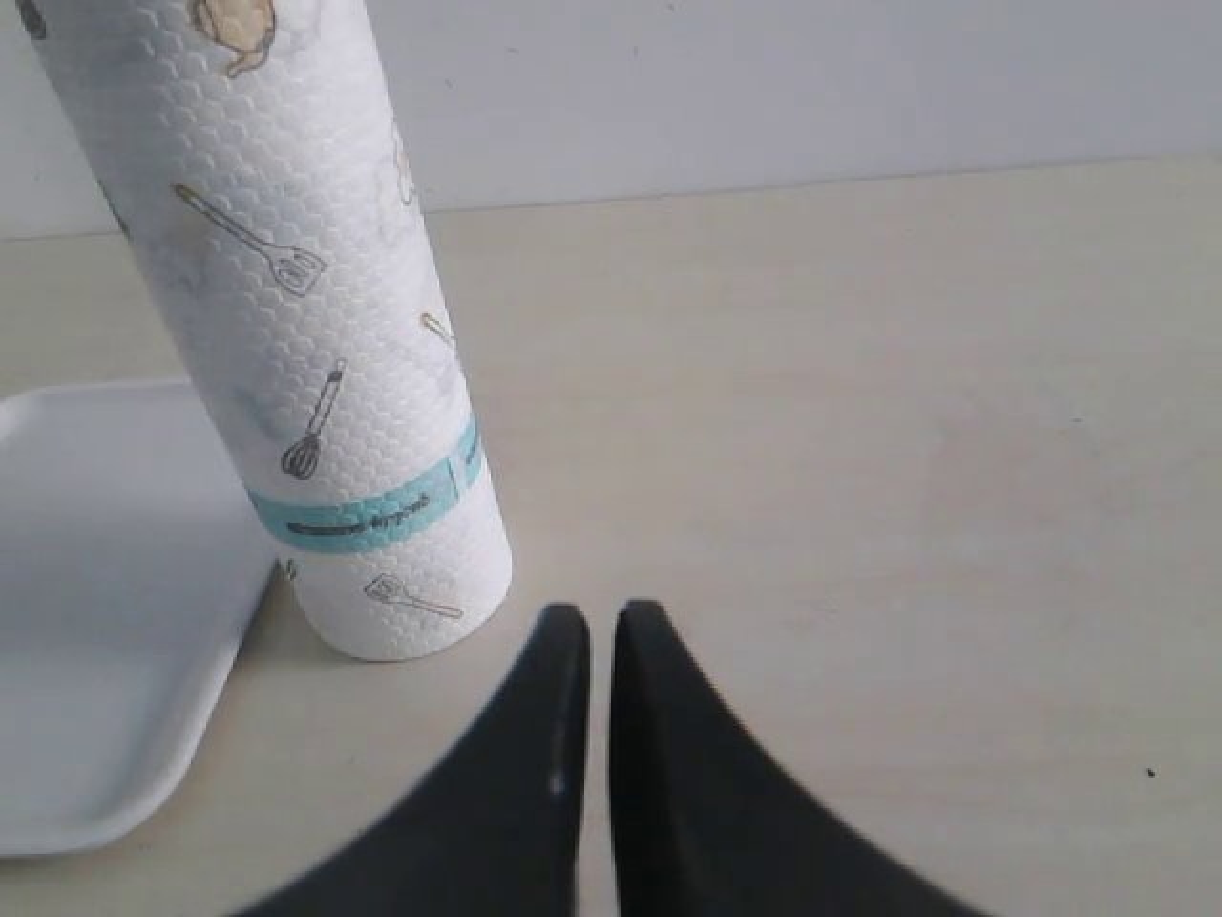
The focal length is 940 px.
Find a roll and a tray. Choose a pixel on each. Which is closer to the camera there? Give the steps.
Roll: pixel (235, 125), depth ≈ 22.6 cm
Tray: pixel (138, 558), depth ≈ 40.2 cm
Depths: 22.6 < 40.2
Answer: roll
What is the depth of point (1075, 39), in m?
0.60
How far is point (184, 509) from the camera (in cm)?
42.7
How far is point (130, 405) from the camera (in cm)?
49.9
